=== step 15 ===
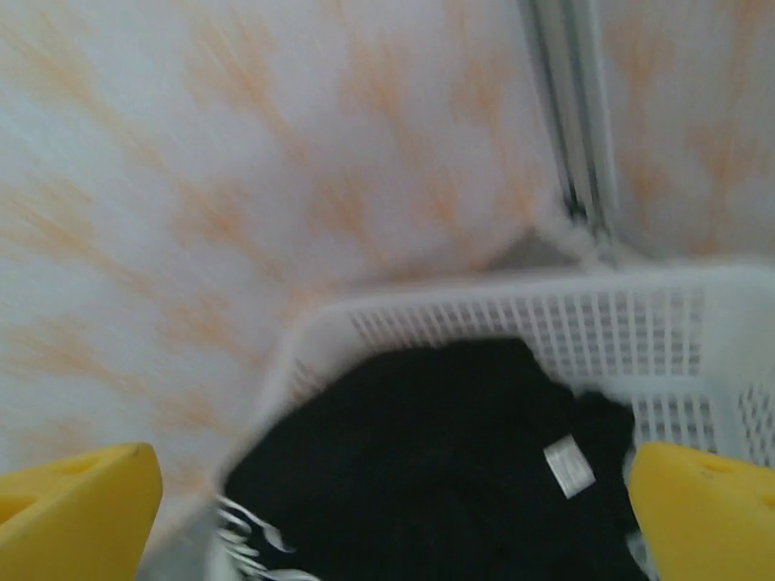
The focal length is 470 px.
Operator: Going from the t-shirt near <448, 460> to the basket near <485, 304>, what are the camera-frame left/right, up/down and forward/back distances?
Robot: Right: 3.0 cm, up: 9.8 cm, forward: 3.8 cm.
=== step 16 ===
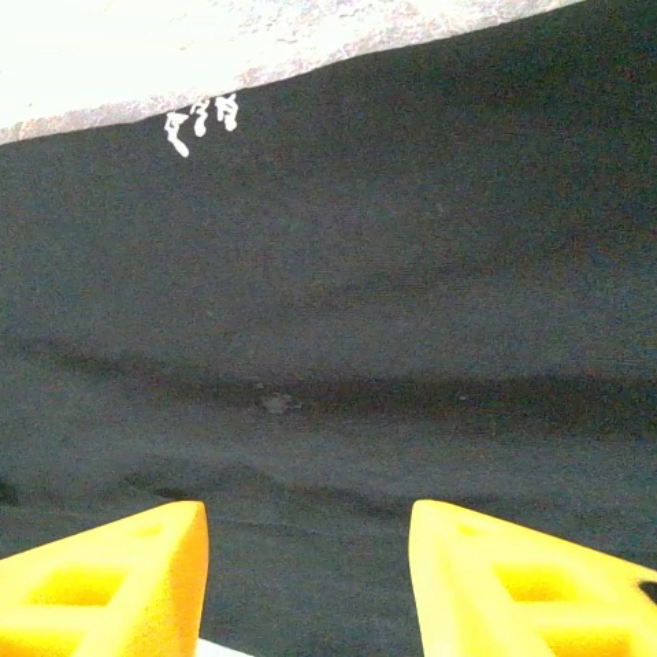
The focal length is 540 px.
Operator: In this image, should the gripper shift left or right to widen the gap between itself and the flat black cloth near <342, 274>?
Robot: Left.
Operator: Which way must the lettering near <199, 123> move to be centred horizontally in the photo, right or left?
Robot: Right.
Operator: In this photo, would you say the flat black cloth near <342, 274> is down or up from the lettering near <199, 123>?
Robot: Down.
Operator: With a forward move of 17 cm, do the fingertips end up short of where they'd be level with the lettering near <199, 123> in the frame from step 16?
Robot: No.
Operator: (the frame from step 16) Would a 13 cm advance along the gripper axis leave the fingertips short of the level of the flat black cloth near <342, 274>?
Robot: No.
